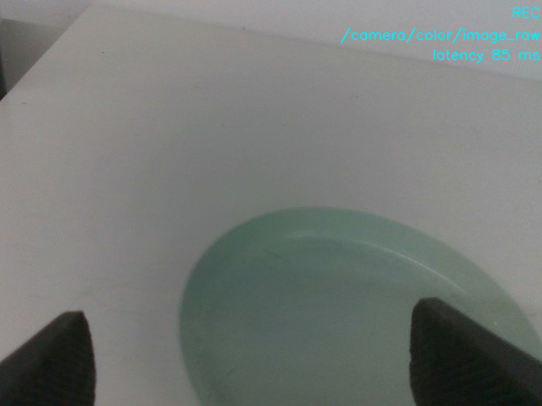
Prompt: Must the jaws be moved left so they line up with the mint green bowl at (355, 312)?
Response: Nope.

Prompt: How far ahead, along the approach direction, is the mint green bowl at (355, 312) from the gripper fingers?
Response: 5.7 inches.

